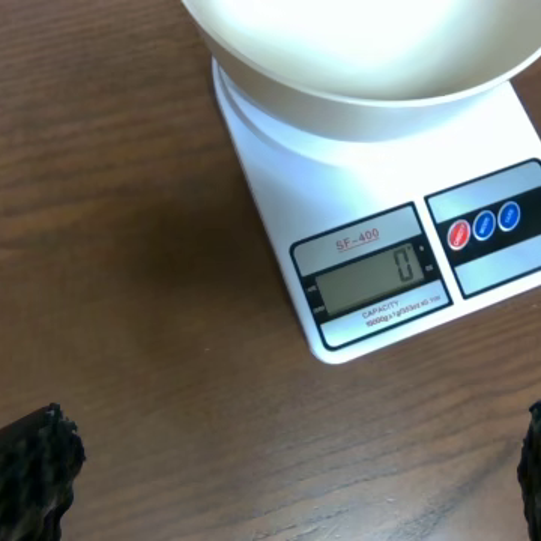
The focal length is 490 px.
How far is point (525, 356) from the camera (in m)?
0.251
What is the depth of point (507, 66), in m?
0.180
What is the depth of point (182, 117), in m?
0.273
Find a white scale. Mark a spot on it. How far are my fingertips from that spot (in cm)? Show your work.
Where the fingertips would meet: at (299, 443), depth: about 9.5 cm
White scale: at (418, 223), depth: about 24.5 cm
Ahead = object depth - fingertip depth = 24.5 - 9.5 = 15.0 cm
Right of the fingertips: about 5.8 cm
Down from the fingertips: about -5.8 cm
Distance = sqrt(ahead^2 + right^2 + down^2) = sqrt(15.0^2 + 5.8^2 + (-5.8)^2) = 17.1 cm
